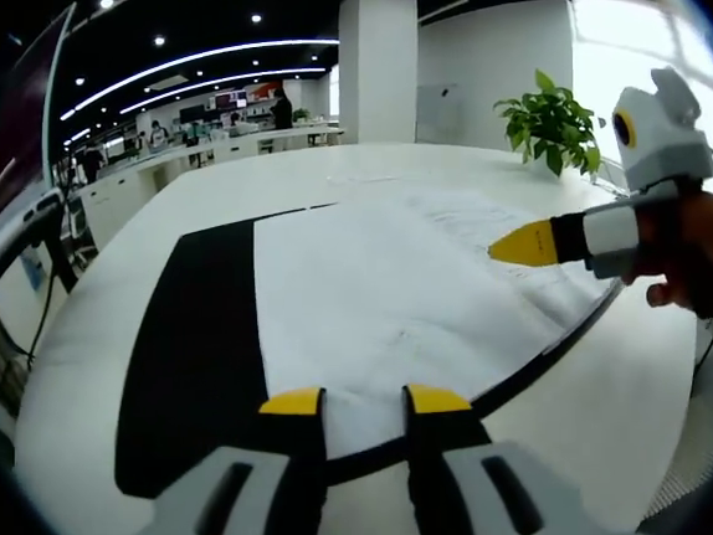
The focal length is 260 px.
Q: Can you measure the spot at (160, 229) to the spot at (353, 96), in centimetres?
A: 272.2 cm.
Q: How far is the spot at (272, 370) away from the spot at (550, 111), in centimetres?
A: 93.6 cm.
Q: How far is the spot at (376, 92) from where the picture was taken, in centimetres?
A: 232.4 cm.
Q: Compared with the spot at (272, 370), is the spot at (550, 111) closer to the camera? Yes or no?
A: No.
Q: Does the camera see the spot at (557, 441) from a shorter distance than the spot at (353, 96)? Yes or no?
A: Yes.
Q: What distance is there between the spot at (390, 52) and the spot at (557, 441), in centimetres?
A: 314.5 cm.
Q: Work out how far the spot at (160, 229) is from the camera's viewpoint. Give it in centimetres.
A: 33.2 cm.
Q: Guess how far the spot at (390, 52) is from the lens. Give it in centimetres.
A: 209.3 cm.
